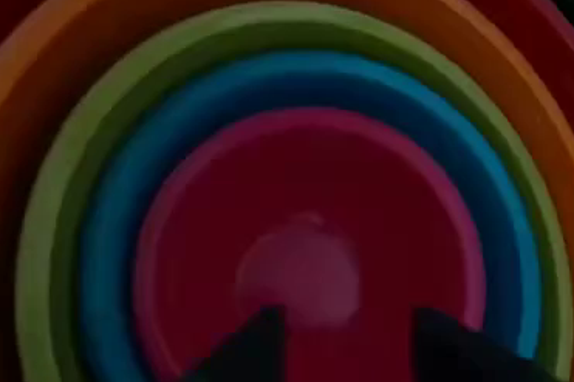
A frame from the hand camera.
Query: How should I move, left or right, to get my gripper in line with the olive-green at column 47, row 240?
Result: left
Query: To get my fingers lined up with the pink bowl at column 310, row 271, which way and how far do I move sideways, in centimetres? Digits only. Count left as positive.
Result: 1.1
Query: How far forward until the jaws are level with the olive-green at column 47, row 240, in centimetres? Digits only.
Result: 1.5
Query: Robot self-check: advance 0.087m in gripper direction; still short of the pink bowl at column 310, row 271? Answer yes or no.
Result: No
